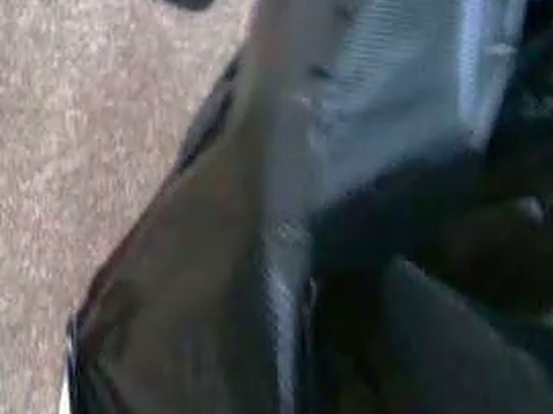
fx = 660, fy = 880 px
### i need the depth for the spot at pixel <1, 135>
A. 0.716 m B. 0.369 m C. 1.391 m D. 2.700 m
B.

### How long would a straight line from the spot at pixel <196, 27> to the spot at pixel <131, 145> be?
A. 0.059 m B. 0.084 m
B.

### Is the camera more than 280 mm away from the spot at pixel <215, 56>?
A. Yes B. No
A.

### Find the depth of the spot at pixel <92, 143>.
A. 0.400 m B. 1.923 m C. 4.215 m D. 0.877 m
A.

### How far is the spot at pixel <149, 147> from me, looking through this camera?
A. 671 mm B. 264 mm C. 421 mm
C.

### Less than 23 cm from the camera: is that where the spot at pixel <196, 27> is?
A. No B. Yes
A.

